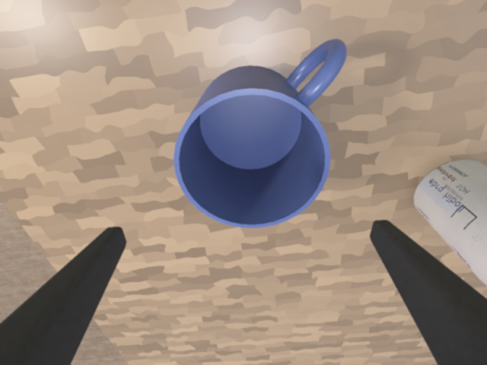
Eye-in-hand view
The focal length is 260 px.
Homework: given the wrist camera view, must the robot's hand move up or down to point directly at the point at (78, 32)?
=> up
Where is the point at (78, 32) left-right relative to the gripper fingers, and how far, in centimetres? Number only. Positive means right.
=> -12
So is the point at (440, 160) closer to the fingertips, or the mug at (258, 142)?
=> mug at (258, 142)
